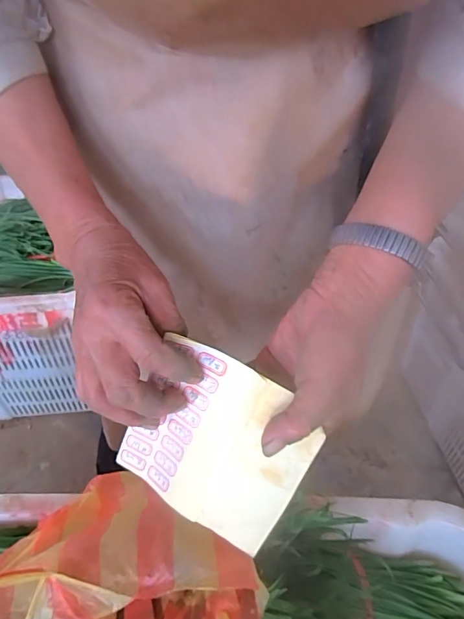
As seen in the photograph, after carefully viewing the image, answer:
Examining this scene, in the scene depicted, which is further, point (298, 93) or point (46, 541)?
point (46, 541)

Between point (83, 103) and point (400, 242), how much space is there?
26.1 centimetres

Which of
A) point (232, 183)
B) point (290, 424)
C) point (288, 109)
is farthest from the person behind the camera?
point (232, 183)

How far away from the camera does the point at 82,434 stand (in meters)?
0.884

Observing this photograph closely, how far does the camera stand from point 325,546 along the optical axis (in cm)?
40.9

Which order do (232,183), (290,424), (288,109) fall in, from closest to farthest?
1. (290,424)
2. (288,109)
3. (232,183)

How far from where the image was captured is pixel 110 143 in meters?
0.327

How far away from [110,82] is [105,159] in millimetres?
58

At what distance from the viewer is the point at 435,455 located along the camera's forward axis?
85.5 centimetres

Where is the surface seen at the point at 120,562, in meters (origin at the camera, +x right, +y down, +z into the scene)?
(-0.079, 0.179, 0.296)

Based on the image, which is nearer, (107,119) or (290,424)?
(290,424)

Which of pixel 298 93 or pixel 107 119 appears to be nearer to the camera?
pixel 298 93

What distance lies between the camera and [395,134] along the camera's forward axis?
0.919ft

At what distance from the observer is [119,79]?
29.5cm

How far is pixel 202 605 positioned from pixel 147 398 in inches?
7.01

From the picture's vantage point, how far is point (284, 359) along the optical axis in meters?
0.295

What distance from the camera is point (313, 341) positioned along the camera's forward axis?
0.848 feet

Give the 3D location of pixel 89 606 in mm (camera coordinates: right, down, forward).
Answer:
(-95, 197, 278)

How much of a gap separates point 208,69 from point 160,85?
37mm

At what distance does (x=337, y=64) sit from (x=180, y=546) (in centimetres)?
35.1

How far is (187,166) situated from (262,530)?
0.850 feet

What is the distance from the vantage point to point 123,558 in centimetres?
29.7

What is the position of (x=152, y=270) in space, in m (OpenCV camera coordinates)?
(-0.054, -0.027, 0.283)
